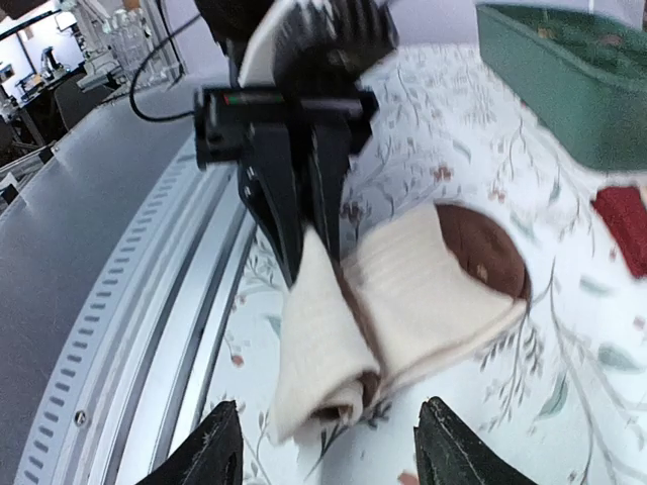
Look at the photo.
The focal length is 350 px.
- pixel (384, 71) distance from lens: 0.415 metres
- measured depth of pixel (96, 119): 0.588 metres
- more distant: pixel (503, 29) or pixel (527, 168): Pixel (503, 29)
